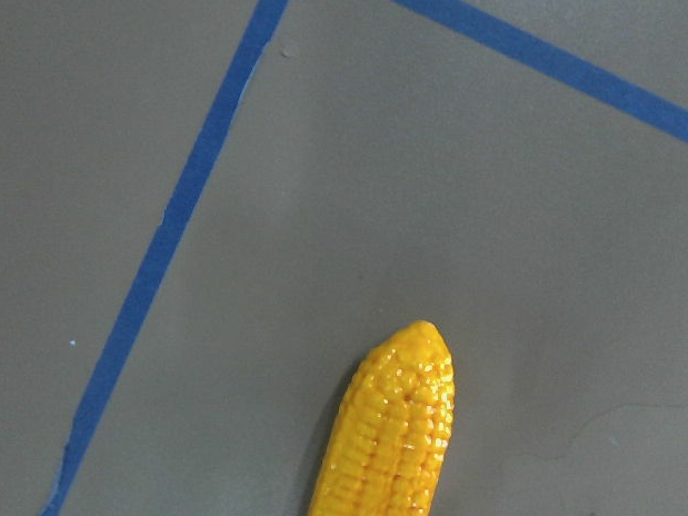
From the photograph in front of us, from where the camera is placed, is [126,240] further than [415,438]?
Yes

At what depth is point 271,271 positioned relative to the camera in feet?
0.64

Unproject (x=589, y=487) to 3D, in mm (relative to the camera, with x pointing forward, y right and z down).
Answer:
(201, 97, 91)

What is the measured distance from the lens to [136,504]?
209 millimetres

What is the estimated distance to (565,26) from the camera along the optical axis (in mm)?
182

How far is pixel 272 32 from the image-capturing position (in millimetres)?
186

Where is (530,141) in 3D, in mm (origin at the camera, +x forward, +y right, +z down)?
(187, 68, -42)

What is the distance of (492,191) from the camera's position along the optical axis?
0.621 feet

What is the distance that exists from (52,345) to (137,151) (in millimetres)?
84

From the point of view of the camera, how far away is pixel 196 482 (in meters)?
0.21

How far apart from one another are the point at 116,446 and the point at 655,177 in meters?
0.23

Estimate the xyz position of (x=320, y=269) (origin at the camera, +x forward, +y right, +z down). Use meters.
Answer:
(0.195, -0.009, 0.004)

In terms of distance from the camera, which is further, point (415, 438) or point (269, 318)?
point (269, 318)

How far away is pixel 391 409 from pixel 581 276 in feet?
0.29

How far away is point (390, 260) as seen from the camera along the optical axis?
19.3cm

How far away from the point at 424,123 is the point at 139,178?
0.11 m

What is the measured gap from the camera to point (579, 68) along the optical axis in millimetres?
183

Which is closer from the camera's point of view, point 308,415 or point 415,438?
point 415,438

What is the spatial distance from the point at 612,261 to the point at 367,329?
0.312 feet

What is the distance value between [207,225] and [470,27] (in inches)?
4.73

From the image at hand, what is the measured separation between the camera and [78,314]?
0.658 feet
